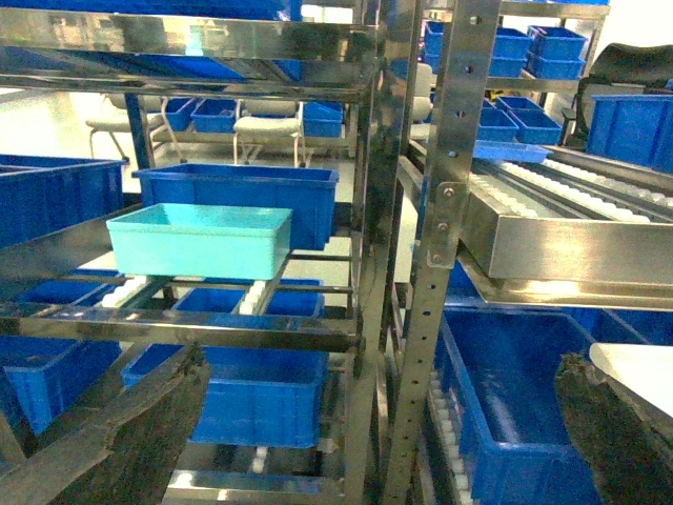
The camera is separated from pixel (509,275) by 0.46 m.
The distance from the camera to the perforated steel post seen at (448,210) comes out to 0.57 m.
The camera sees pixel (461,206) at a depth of 0.56 m.
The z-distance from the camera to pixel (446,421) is 0.98 m.
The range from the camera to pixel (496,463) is 0.68 m.
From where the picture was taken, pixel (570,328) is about 1.09 m away.
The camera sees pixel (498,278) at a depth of 0.46 m.
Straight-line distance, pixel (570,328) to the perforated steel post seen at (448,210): 0.73 m.
